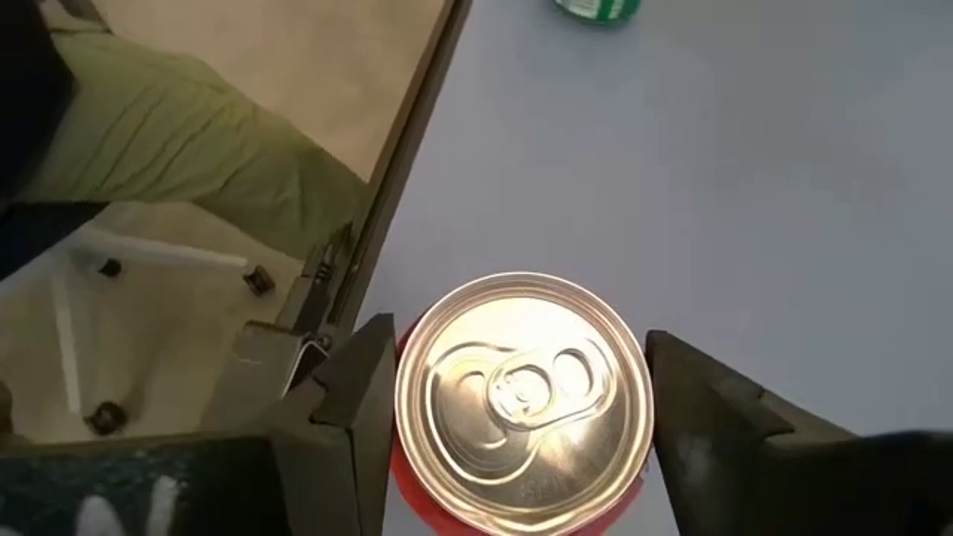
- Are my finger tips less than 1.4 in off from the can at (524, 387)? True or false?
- true
